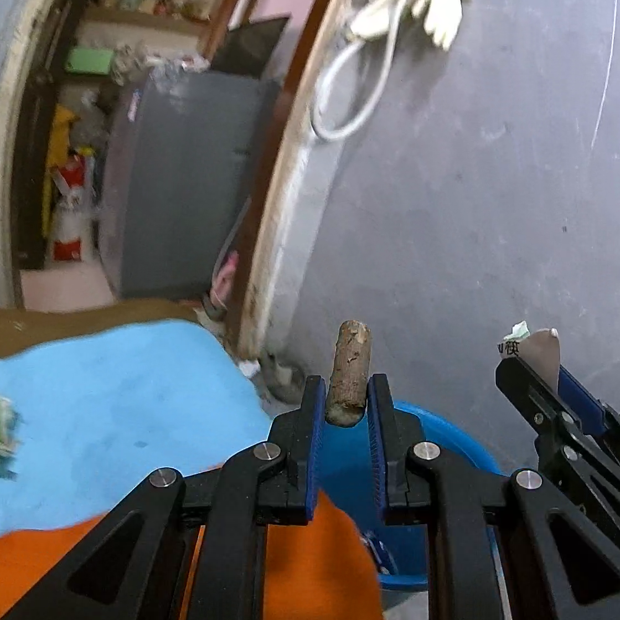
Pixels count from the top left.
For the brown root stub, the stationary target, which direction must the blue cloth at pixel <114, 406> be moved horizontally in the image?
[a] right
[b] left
[a]
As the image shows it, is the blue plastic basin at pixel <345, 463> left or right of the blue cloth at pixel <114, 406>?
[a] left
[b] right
[b]
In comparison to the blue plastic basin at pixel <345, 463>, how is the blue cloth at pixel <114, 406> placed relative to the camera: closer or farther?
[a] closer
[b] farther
[a]
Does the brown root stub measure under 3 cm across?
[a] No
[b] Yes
[b]
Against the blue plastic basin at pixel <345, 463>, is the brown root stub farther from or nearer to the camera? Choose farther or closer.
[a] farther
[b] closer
[b]
